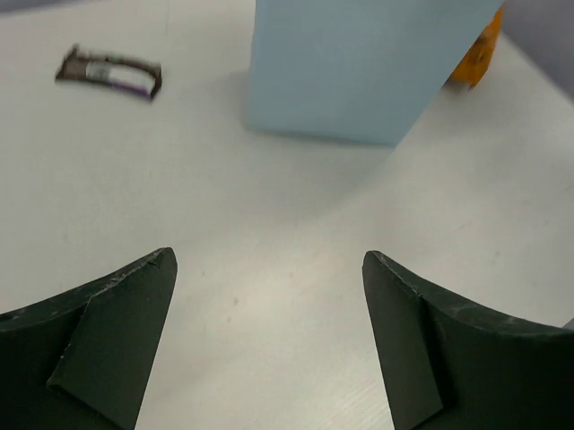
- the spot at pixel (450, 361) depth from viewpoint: 2.8 in.
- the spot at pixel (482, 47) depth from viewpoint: 20.4 in.
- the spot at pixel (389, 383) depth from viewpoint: 4.4 in.
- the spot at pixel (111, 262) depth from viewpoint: 14.4 in.
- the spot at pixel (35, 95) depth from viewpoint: 17.1 in.
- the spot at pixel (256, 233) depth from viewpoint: 15.9 in.
